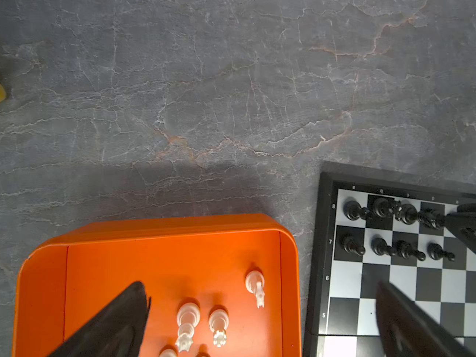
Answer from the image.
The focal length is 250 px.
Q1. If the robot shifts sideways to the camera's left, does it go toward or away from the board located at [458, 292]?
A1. away from

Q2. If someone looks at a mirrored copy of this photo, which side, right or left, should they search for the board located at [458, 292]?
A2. left

